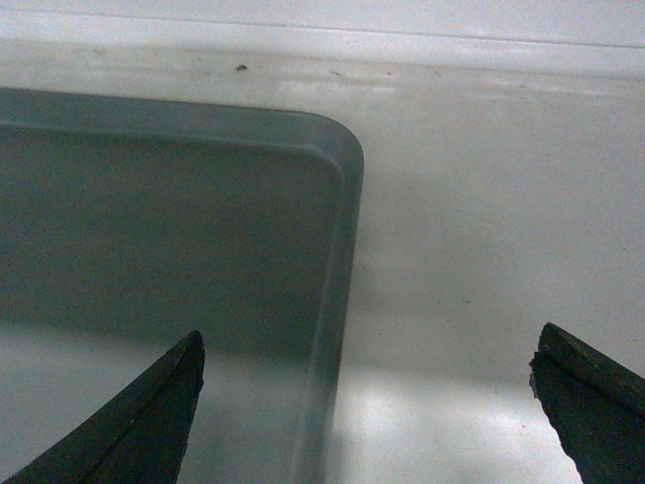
In the pointing direction, the distance still to close between the jaws and the tray at pixel [162, 223] is 81 millimeters.
Seen from the wrist camera, the tray at pixel [162, 223] is offset from the fingertips by 83 millimeters left.
